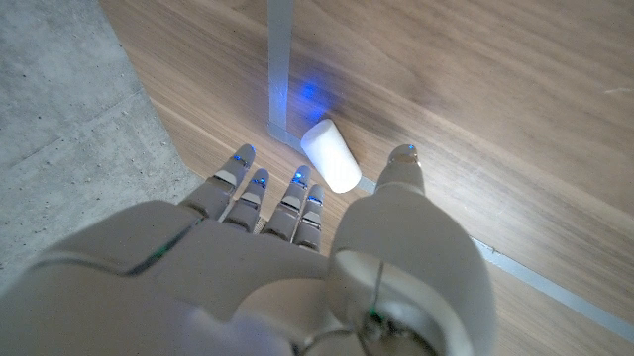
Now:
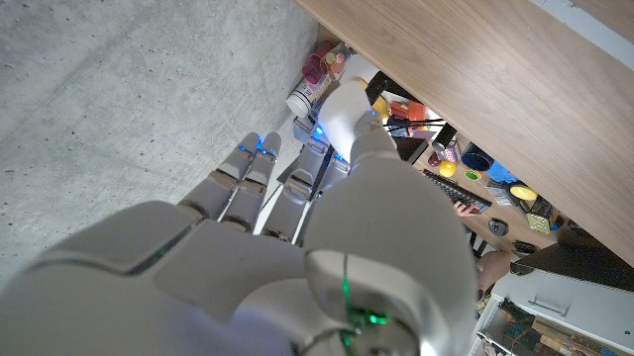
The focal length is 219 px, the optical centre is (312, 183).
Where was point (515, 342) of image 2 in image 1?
out of view
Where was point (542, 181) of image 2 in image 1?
out of view
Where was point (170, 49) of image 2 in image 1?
out of view
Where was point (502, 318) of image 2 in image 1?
out of view
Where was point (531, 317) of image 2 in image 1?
out of view
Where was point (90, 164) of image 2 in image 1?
out of view
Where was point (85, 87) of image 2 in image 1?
out of view
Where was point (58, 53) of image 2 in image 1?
out of view
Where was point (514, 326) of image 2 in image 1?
out of view
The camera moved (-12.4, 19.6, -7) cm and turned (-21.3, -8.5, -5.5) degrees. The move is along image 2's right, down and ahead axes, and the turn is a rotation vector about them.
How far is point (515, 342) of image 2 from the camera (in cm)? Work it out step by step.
Same point in image 1: out of view, so can't triangulate
Depth ~ 175.2 cm
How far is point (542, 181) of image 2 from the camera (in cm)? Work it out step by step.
Same point in image 1: out of view, so can't triangulate
Depth ~ 47.3 cm
